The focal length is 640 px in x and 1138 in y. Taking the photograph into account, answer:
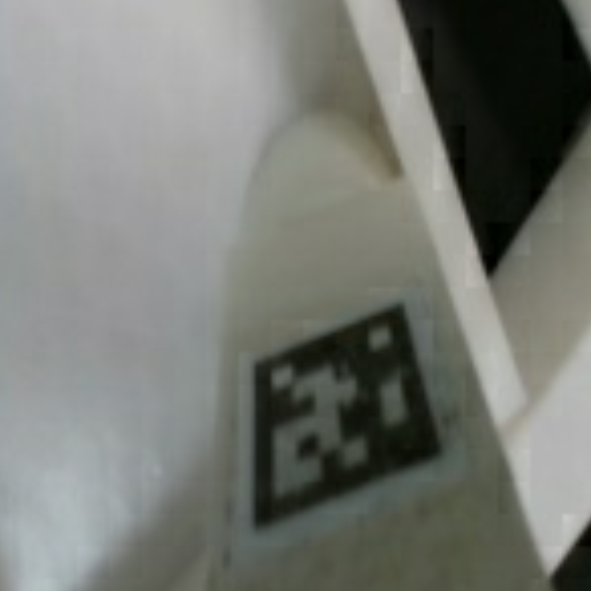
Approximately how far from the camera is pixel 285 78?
0.119 metres

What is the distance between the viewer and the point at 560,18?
0.120 m

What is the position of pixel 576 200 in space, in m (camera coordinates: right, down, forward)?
(0.052, -0.010, 0.116)

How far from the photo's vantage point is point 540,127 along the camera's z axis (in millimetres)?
124

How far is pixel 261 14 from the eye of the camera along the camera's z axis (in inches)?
4.59

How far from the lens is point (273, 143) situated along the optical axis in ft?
0.399

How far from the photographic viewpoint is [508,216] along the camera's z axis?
0.128m

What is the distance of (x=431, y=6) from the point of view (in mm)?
118

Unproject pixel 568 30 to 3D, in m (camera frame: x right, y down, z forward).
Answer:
(0.052, -0.028, 0.120)

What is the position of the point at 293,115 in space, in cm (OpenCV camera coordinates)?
(0.0, -1.9, 12.1)

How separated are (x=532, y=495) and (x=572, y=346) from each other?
0.018 meters

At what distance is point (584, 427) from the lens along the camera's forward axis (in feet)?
0.370

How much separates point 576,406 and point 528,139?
0.104ft

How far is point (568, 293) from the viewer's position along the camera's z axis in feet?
0.369
